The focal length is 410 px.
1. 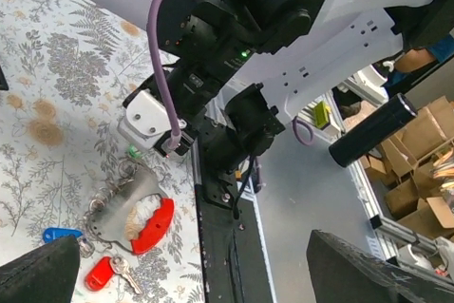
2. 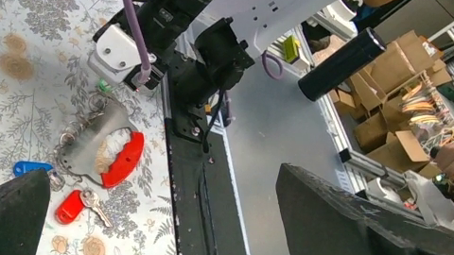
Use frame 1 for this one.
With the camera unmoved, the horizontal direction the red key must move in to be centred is right.
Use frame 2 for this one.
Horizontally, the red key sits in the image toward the left.
